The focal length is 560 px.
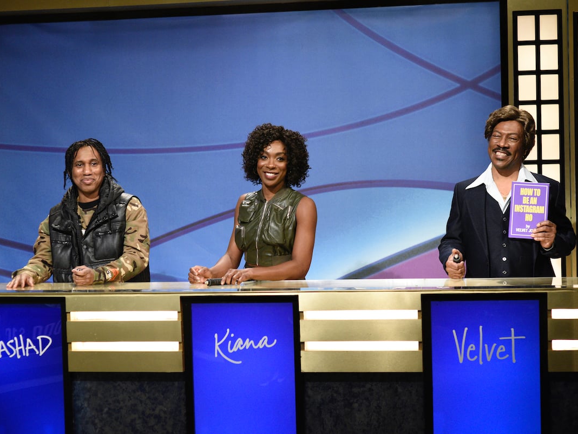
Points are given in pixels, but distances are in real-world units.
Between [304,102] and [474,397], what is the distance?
341 cm

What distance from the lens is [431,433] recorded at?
2.00 meters

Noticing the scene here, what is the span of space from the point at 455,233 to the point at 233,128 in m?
2.79

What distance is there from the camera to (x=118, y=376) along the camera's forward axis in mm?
2187

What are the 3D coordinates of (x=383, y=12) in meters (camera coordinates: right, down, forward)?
(0.80, -1.74, 4.76)

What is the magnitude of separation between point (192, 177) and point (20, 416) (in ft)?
10.1

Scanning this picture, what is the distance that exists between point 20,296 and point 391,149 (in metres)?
3.38

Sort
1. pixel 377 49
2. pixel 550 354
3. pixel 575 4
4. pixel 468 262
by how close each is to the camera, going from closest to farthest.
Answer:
pixel 550 354 → pixel 468 262 → pixel 575 4 → pixel 377 49

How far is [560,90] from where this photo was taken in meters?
4.16

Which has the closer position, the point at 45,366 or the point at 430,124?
the point at 45,366

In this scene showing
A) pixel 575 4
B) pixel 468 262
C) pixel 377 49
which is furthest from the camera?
pixel 377 49

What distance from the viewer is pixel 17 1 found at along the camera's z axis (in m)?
4.92

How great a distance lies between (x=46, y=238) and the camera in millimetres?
2788

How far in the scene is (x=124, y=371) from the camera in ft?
7.07

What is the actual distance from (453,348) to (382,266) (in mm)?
2854

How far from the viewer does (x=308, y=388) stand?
209 cm

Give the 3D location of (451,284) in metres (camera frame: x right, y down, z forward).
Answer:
(0.60, 0.25, 2.04)

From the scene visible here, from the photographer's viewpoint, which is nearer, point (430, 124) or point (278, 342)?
point (278, 342)

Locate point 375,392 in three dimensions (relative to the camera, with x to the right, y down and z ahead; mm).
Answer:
(320, 644, 2062)

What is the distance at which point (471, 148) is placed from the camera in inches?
186

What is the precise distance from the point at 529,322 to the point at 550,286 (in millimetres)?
147

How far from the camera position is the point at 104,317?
2.16m
